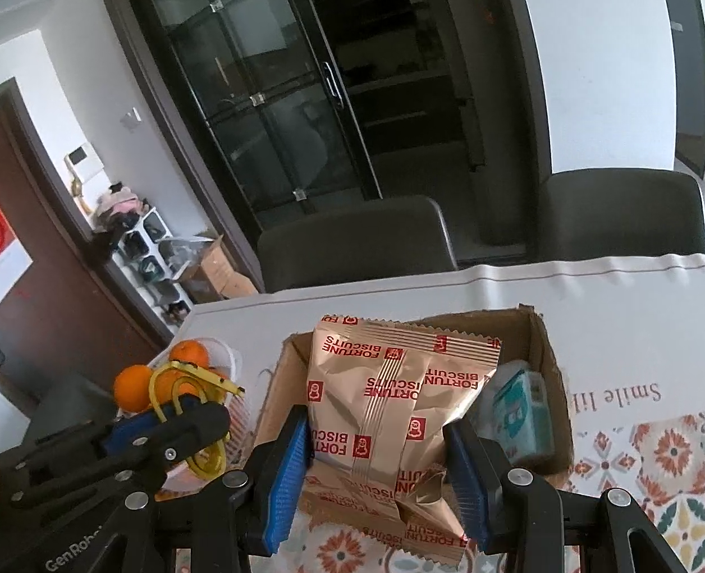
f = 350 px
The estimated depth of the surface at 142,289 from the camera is 179.5 cm.
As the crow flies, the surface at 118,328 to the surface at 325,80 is 177.1 cm.
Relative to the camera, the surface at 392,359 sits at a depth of 11.1 cm.
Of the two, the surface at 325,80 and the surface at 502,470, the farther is the surface at 325,80.
